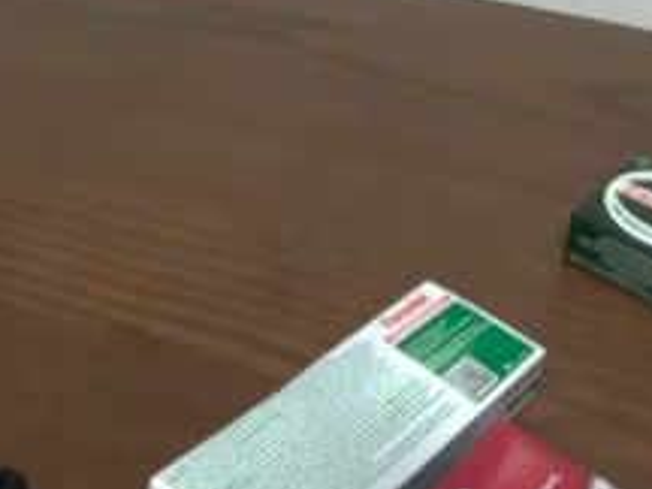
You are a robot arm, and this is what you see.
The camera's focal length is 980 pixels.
depth from camera for the spot at pixel [86, 345]
(in centimetres) No need to be exact. 36
I'm trying to figure out how much farther back the spot at pixel [387, 101] is than the spot at pixel [28, 185]. Any idea in centimetres? No need to be exact. 7
At what distance from the camera does the spot at pixel [230, 369] appear in centimetres? No need to be exact. 35
